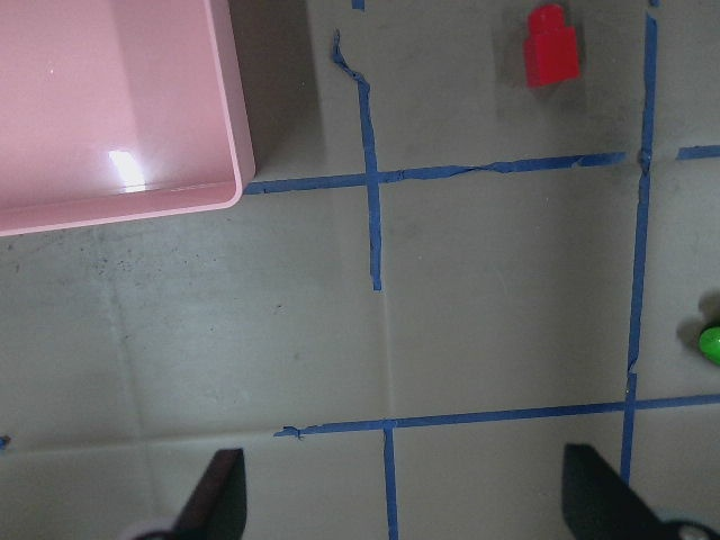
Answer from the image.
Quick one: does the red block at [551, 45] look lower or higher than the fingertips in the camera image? In the camera image, the red block at [551, 45] appears higher than the fingertips.
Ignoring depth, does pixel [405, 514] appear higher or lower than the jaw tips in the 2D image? Pixel [405, 514] is lower in the 2D image.
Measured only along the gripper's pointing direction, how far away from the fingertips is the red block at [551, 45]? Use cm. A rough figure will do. 27 cm or so.
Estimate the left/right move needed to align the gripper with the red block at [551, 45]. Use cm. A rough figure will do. It's 13 cm right.
